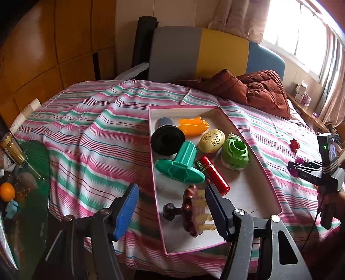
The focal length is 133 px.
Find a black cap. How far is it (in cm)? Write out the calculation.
Location: (168, 140)
Edges: (156, 153), (174, 125)
Size in the image = √((174 − 156)² + (153 − 125)²) = 33 px
True size ≈ 5.7 cm
Depth = focal length × true size / size in the image = 133 × 5.7 / 33 = 23.0 cm
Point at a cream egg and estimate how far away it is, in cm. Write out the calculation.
Location: (212, 137)
Edges: (202, 135), (221, 147)
Size in the image = √((221 − 202)² + (147 − 135)²) = 22 px
True size ≈ 4.1 cm
Depth = focal length × true size / size in the image = 133 × 4.1 / 22 = 24.8 cm
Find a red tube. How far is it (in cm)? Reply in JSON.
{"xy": [213, 175], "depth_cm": 19.2}
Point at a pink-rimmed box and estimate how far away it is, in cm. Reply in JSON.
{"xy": [269, 183], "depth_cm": 17.8}
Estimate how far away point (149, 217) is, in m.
0.165
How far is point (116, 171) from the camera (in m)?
0.217
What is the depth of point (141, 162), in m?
0.235
